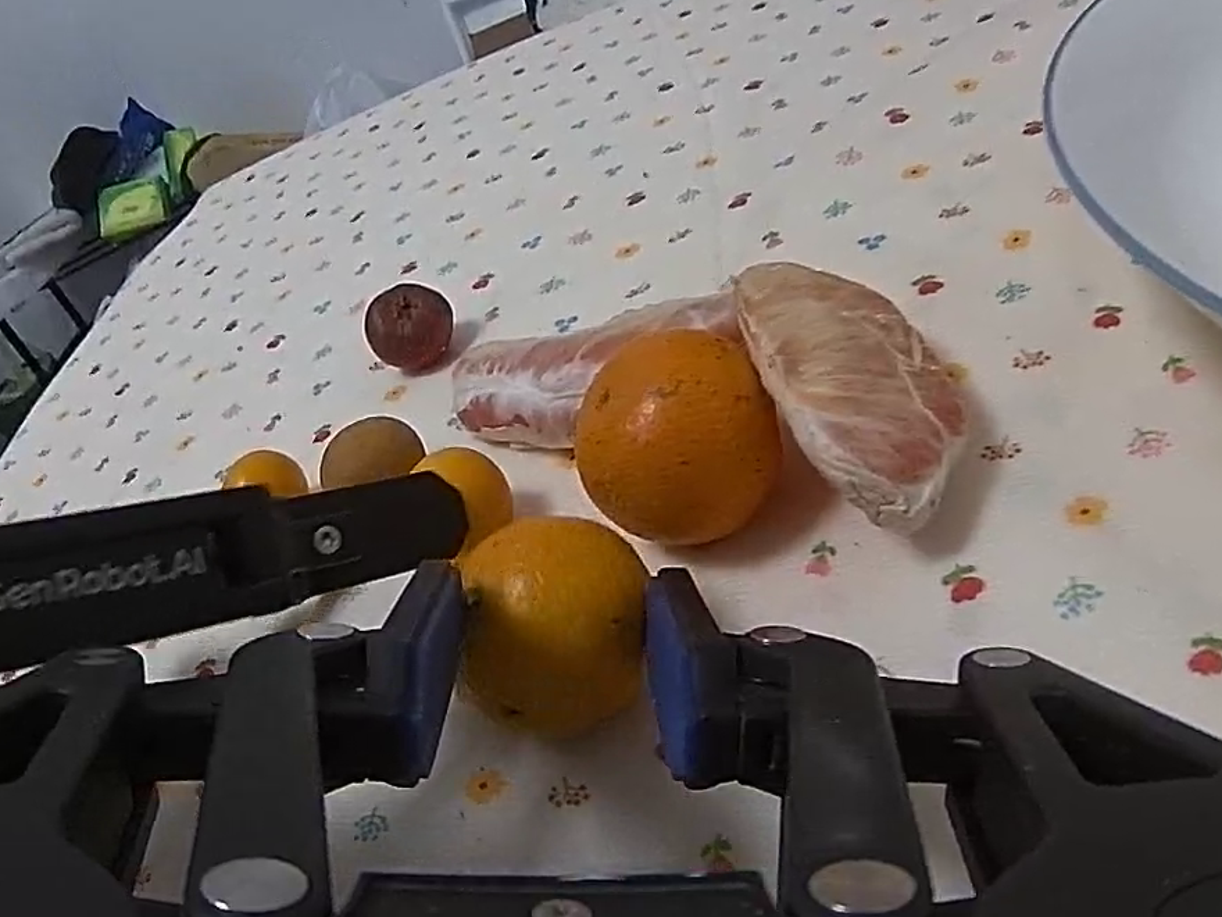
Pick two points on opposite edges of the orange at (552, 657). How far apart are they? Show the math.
Actual span ~ 3.2 cm
Edges: (552, 517), (552, 738)
Span in the image = 738 - 517 = 221 px
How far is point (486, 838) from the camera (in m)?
0.17
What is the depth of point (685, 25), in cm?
45.0
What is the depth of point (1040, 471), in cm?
17.4
